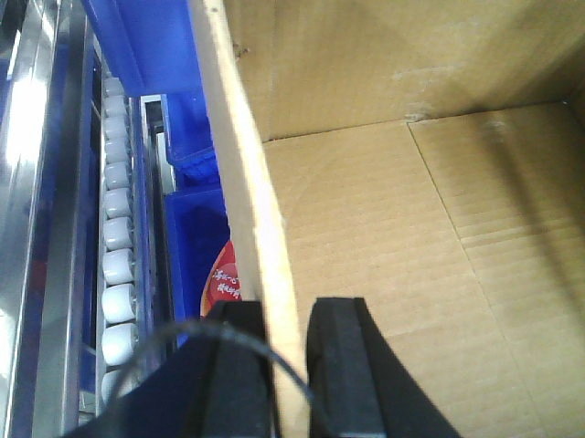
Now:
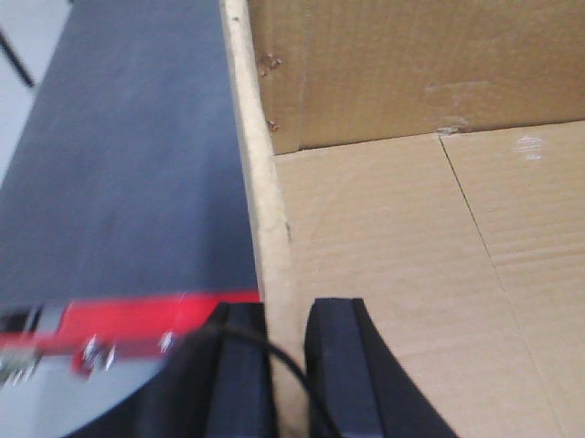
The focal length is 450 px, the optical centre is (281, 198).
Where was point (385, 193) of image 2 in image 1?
[356, 184]
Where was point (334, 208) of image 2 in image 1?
[307, 200]
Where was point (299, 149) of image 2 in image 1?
[269, 139]
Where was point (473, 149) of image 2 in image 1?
[441, 137]
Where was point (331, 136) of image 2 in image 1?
[302, 126]
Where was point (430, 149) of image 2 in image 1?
[398, 135]
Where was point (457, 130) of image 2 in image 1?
[424, 117]
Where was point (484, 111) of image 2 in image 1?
[452, 100]
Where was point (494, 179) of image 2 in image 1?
[460, 167]
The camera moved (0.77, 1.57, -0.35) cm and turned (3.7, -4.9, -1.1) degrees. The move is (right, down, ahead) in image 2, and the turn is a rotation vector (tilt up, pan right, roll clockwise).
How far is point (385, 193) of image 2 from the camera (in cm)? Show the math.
Same point in image 1: (356, 184)
Lens distortion: small
Corrected for the turn = (356, 184) rotated by (-3.7, 4.9, 1.1) degrees = (396, 215)
Shift in y = 215 − 193 = 22 px
Pixels from centre = 215 − 198 = 17 px
Depth = (focal length × move down − pixels from centre × move ahead) / shift = (450 × 1.57 − 17 × (-0.35)) / 22 = (706.5 − (-5.95)) / 22 = 712.45 / 22 = 32.4 cm
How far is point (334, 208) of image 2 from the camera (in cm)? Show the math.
Same point in image 1: (307, 200)
Lens distortion: small
Corrected for the turn = (307, 200) rotated by (-3.7, 4.9, 1.1) degrees = (346, 230)
Shift in y = 230 − 208 = 22 px
Pixels from centre = 230 − 198 = 32 px
Depth = (focal length × move down − pixels from centre × move ahead) / shift = (450 × 1.57 − 32 × (-0.35)) / 22 = (706.5 − (-11.2)) / 22 = 717.7 / 22 = 32.6 cm
